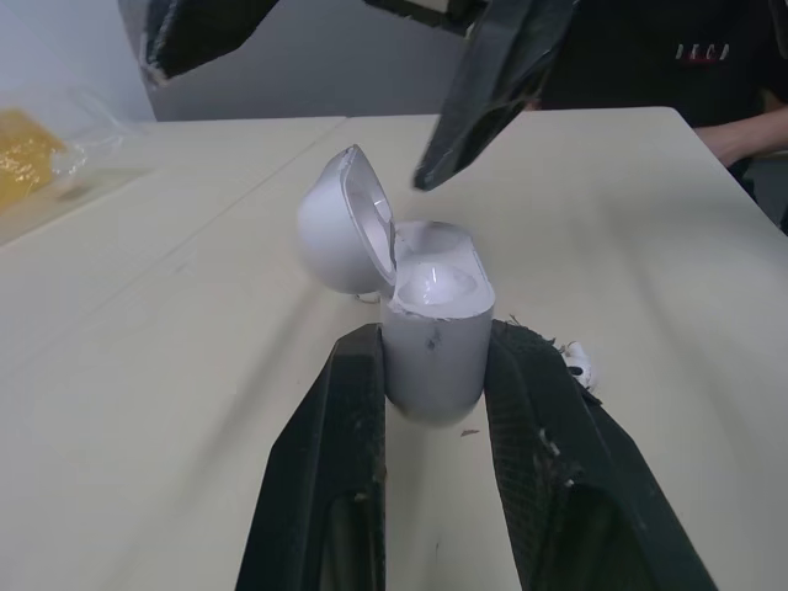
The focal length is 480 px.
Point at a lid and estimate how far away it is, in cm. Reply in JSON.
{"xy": [346, 227], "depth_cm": 8.2}
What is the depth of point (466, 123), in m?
0.088
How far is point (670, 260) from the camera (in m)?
0.260
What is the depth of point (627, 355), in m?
0.199
